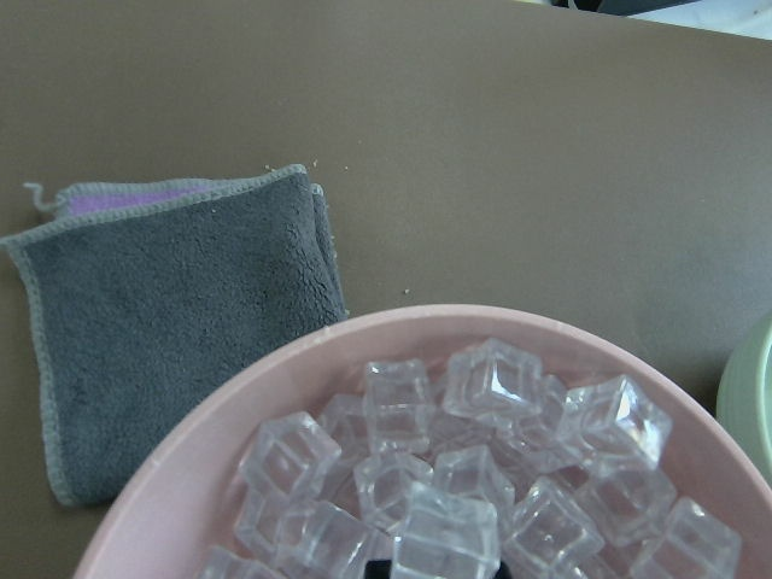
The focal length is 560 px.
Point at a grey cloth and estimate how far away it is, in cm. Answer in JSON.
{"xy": [157, 300], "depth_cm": 27.2}
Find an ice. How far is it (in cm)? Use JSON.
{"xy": [449, 536], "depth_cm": 15.6}
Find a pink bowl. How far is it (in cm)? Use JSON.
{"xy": [177, 507], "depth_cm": 17.8}
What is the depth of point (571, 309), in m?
0.303
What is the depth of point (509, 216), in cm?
31.8
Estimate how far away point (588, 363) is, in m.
0.201
